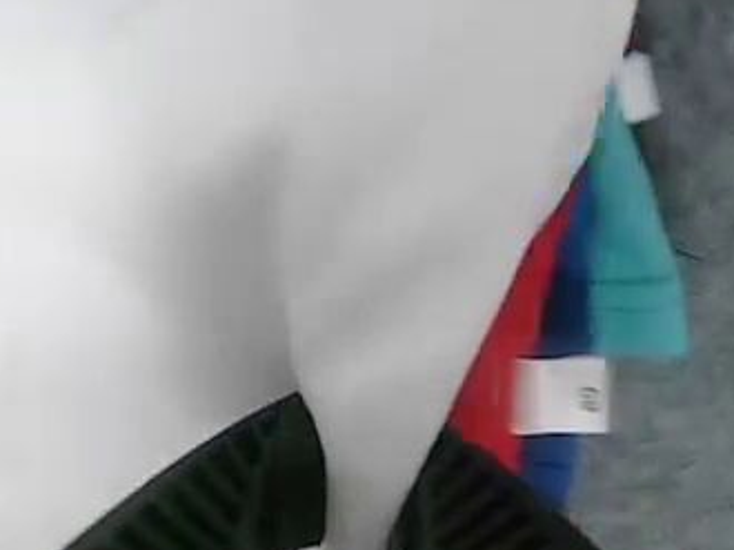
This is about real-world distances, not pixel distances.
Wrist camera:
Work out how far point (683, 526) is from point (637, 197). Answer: About 9.8 cm
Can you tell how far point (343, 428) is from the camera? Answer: About 13.6 cm
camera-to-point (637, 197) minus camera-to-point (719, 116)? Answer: About -3.1 cm
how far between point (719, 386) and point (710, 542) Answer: About 4.2 cm
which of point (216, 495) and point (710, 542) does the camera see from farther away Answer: Point (710, 542)
